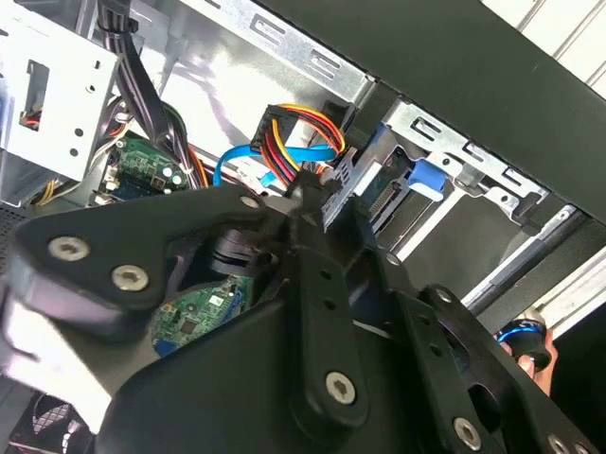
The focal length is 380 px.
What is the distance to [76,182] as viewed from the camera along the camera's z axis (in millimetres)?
320

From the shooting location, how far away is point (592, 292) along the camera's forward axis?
42.0cm

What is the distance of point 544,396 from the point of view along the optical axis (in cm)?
8.9

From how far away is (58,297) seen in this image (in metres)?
0.061

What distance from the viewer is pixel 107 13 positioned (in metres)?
0.147

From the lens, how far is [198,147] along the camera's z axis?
12.90 inches

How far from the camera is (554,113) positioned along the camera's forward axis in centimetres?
13.7

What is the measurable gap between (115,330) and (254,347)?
2.5cm

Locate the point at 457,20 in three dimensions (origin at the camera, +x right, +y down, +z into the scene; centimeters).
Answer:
(5.1, -6.7, 12.1)

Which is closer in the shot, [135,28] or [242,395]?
[242,395]

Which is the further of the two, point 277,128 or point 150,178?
point 150,178

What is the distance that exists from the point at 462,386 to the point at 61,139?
6.70 inches

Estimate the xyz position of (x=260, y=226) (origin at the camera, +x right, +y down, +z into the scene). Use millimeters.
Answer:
(-12, 0, 110)

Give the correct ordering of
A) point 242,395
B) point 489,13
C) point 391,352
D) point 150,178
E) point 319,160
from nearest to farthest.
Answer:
point 242,395 < point 391,352 < point 489,13 < point 319,160 < point 150,178

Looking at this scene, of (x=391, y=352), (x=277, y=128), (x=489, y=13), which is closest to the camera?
(x=391, y=352)

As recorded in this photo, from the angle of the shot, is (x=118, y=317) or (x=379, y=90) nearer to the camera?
(x=118, y=317)

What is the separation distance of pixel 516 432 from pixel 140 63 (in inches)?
7.72

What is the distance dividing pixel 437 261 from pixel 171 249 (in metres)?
0.219

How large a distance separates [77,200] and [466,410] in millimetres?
372

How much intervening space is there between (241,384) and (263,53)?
27.4 centimetres

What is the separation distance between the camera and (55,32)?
0.440 ft

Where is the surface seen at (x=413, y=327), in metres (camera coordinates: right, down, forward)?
(0.026, 0.024, 0.088)

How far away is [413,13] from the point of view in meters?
0.121
